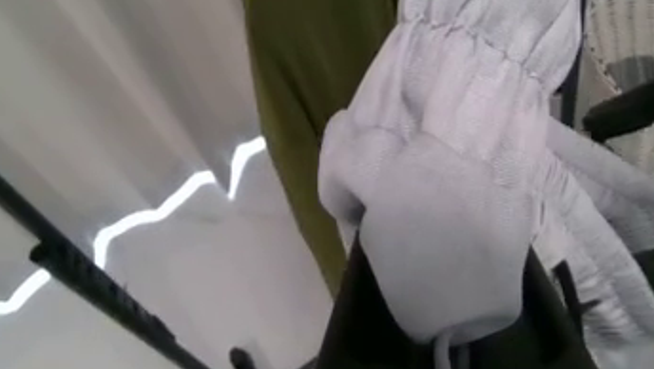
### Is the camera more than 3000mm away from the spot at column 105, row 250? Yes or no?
no

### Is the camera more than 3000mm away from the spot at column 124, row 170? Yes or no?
no

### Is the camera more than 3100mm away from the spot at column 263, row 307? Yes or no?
no

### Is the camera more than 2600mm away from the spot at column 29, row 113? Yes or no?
no

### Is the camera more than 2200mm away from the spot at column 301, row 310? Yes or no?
no

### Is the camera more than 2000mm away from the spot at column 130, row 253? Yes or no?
no

